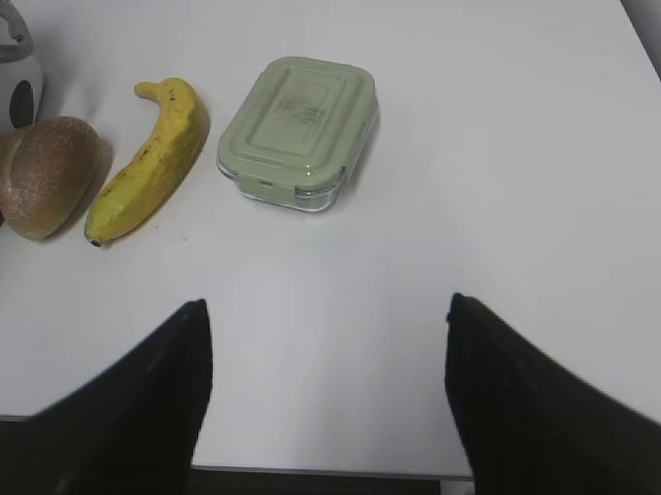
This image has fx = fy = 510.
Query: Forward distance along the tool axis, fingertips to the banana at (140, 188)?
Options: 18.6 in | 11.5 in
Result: 11.5 in
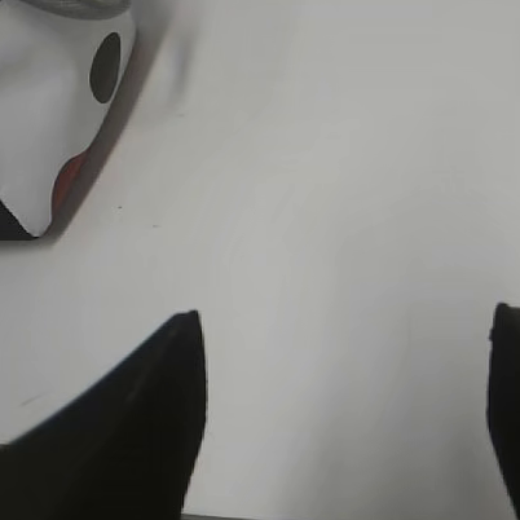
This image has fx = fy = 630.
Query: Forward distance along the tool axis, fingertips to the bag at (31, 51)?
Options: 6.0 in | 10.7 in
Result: 10.7 in
